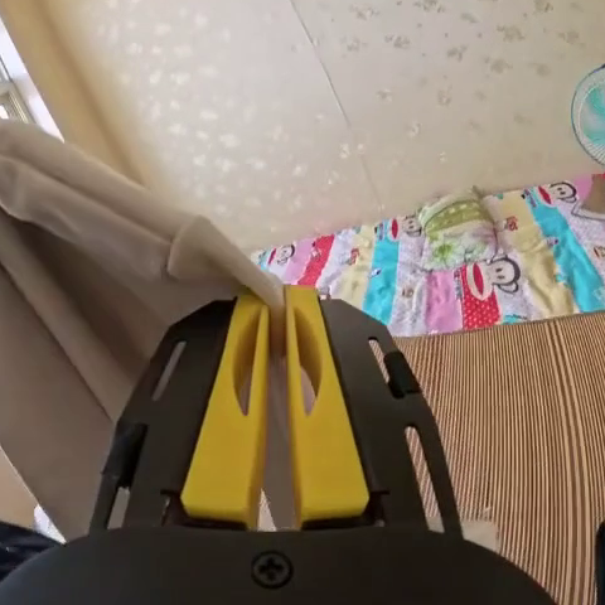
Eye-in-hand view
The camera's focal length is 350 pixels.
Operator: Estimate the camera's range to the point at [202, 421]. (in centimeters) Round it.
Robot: 7cm
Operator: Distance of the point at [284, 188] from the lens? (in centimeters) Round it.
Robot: 149cm
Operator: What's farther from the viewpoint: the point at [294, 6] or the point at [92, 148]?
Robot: the point at [92, 148]
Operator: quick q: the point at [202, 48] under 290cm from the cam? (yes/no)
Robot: yes
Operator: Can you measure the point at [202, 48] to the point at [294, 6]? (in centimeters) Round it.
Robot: 43cm
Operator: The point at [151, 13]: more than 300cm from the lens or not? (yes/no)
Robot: no
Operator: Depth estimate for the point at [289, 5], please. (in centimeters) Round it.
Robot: 101cm
